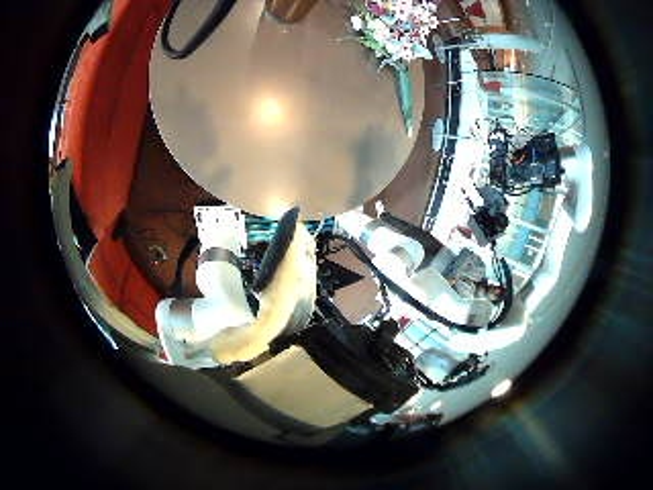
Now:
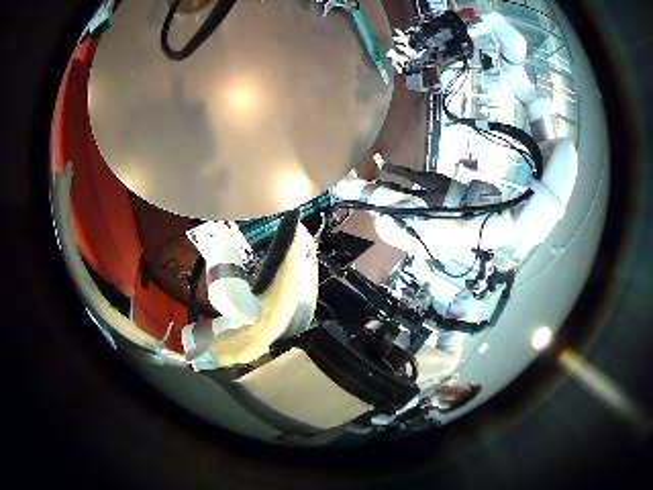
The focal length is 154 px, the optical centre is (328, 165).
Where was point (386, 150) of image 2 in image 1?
[388, 200]
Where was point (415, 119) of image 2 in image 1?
[422, 177]
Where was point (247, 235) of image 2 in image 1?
[248, 233]
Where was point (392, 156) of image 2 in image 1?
[393, 207]
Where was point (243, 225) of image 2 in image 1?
[249, 222]
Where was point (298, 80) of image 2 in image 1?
[344, 115]
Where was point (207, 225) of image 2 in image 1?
[217, 209]
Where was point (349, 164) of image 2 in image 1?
[361, 198]
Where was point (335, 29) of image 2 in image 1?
[382, 82]
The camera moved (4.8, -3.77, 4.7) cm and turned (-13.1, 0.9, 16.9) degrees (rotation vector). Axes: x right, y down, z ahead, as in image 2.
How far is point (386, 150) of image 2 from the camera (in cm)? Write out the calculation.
Match in image 1: (388, 200)
Lens distortion: small
With the camera's turn undone = (388, 200) rotated by (13.1, -0.9, -16.9) degrees = (387, 146)
Shift in y = 146 − 150 = -4 px, too small to triangulate
Depth ≈ 195.3 cm
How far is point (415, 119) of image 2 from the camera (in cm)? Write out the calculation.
Match in image 1: (422, 177)
Lens distortion: too large to triangulate
Depth ≈ 230.8 cm
